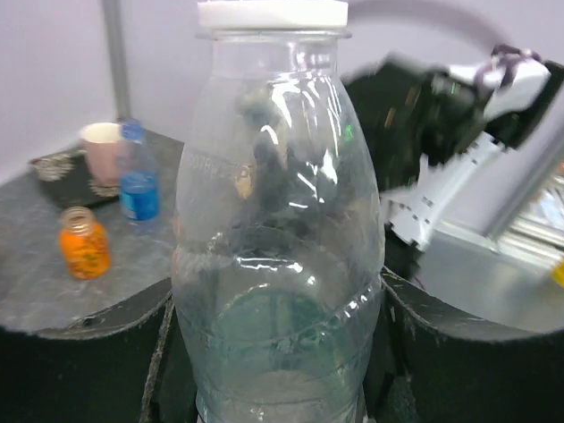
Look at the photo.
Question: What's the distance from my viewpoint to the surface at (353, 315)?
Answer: 8.2 centimeters.

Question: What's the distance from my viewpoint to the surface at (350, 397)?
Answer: 9.1 centimeters.

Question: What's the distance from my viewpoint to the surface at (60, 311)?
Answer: 51.7 centimeters.

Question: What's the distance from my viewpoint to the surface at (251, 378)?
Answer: 7.9 centimeters.

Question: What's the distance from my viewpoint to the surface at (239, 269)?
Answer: 7.5 centimeters.

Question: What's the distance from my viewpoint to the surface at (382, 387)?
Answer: 9.8 centimeters.

